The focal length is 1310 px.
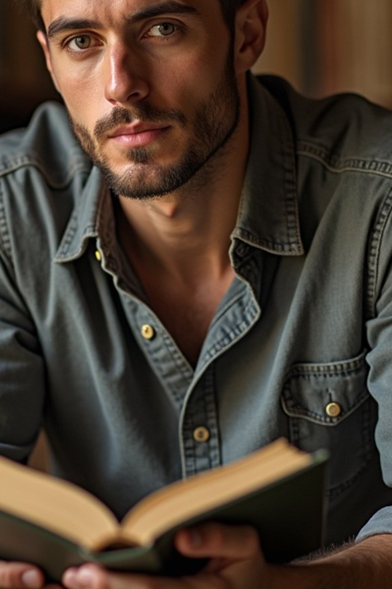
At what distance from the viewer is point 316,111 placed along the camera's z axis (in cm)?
155

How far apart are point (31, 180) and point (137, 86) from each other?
0.24m

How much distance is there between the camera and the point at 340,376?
1.41 metres

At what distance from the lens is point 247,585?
0.87 meters

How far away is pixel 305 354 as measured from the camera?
4.67 feet

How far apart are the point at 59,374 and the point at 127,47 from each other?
375mm

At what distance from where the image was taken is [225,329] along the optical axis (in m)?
1.42

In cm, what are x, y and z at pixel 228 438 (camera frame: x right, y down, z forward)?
(3, 16, 143)

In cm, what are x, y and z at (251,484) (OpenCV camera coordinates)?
(3, 11, 78)

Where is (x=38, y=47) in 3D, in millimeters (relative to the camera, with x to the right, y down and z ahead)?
(-297, -465, 2466)

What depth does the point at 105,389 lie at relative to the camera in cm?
145

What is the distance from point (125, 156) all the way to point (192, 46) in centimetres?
14

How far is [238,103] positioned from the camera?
149 cm

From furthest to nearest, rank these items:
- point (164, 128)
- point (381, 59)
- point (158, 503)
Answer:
point (381, 59), point (164, 128), point (158, 503)

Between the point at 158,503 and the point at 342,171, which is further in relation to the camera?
the point at 342,171

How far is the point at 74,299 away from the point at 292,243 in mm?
250

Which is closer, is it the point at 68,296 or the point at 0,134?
the point at 68,296

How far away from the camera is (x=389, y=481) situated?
1274 mm

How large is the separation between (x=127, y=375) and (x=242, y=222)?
0.69ft

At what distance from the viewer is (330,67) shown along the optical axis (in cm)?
250

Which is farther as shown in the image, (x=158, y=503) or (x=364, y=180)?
(x=364, y=180)

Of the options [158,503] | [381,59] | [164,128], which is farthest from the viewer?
[381,59]
